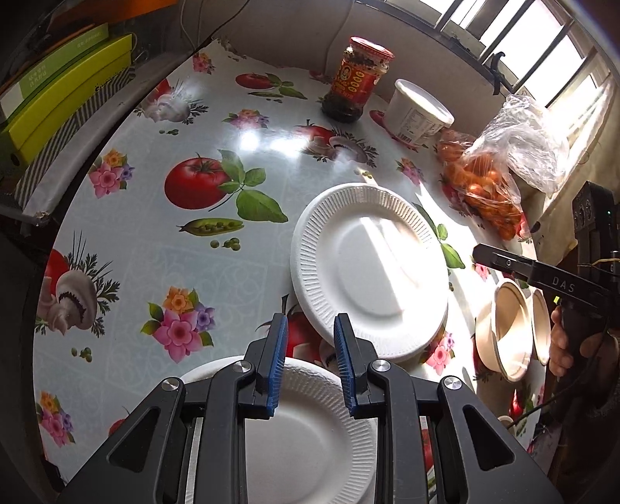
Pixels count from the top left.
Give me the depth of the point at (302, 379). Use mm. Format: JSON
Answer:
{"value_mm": 139}
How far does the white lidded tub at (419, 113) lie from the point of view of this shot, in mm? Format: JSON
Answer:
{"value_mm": 288}
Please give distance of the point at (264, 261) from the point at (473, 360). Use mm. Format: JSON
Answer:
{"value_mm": 270}
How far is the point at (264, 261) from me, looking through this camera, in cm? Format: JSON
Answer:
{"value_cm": 19.7}
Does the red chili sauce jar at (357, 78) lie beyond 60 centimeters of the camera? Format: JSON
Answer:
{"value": false}
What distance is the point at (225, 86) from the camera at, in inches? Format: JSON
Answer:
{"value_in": 11.3}
